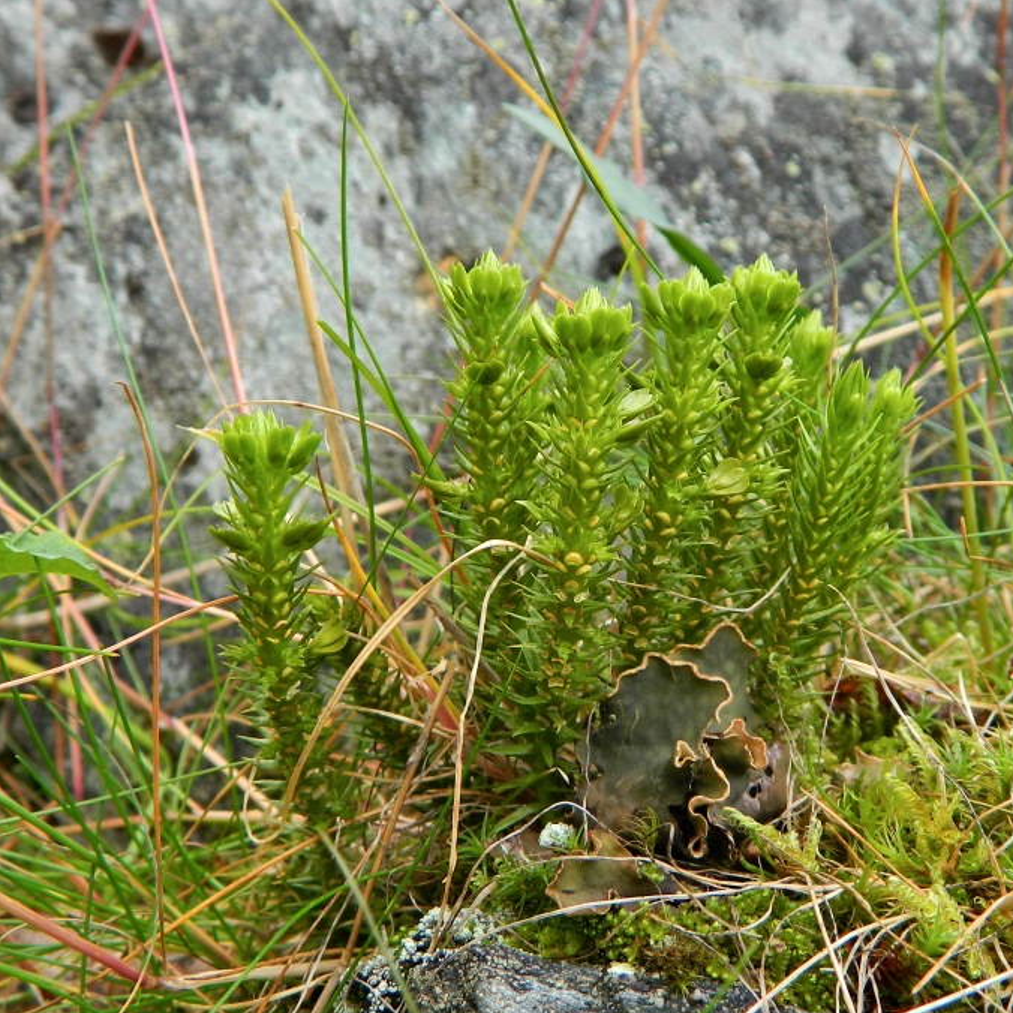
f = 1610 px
I want to know how far the clubmoss plant at x=664, y=486 is from the camera. [millimetres] A rough figure will do.
271
The huperzia appressa specimen at x=577, y=523 or the thin grass stalk at x=958, y=427, which one's closer?
huperzia appressa specimen
If I'm looking through this camera, how far away is the broad green leaf at x=18, y=559? [millimetres] A rough figure will do.
299
Camera-to-spot at x=670, y=122 range? [millimetres] A rough figure will do.
427
Camera distance of the spot at x=188, y=352? [millimetres] A rough figure will do.
412
Does the spot at x=645, y=156 fall at a range of less than 200 mm from the camera? Write 1 for yes and 0 for no.
0
Need depth of the spot at x=759, y=78 from the camera. [millimetres] A rough figure will do.
432
how far apart the thin grass stalk at x=958, y=427 and the spot at x=188, y=352
[millimetres] A rough figure will do.
193
